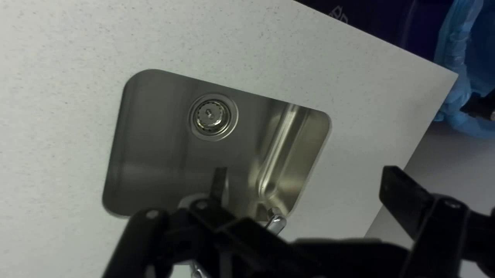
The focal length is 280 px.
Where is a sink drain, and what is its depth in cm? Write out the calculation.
Location: (214, 109)
Edge pixels: (210, 140), (216, 93)
Span in pixels = sqrt((216 - 210)^2 + (140 - 93)^2) = 47 px
Actual span: about 11.0 cm
Depth = focal length * actual span / span in pixels = 280 * 11.0 / 47 = 65.5 cm
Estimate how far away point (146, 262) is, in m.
0.085
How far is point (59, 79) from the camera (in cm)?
37.0
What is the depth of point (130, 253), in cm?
8.8
